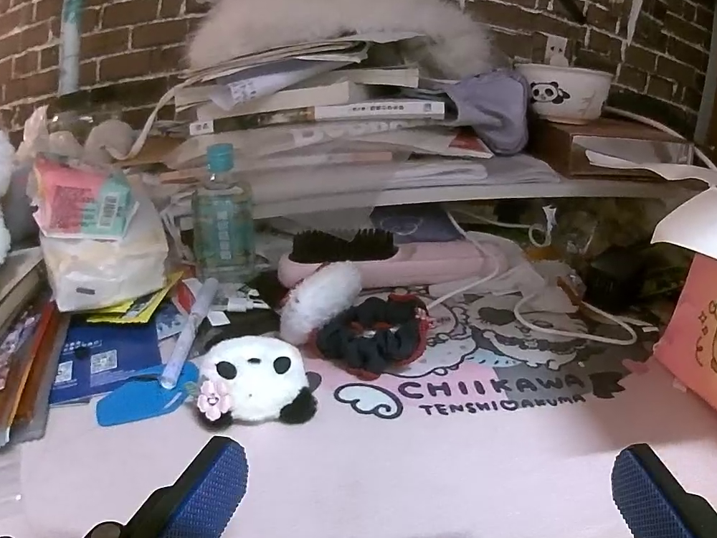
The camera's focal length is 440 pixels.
After an up-down flip of the picture, where would the white panda plush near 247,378 sit relative to the dark scrunchie: right or left?
Answer:
left
Suppose the plastic bottle near 224,203 stays put and the dark scrunchie is blown toward it. Would the dark scrunchie drift to the right in the photo?
Answer:
no
If the white panda plush were slid straight up to the top edge of the photo, would it still be in the left half?
Answer:
yes
If you index the photo as a matrix with rows counted from the top, does the dark scrunchie sit in a later row than the plastic bottle near 224,203?
Answer:
yes
In a depth map coloured red for near and blue for far, would the plastic bottle near 224,203 be bluer than the white panda plush?
Answer:
yes
Making a collage where they overlap and the real depth order is kept, which of the white panda plush or the plastic bottle near 224,203 goes in front?
Answer:
the white panda plush
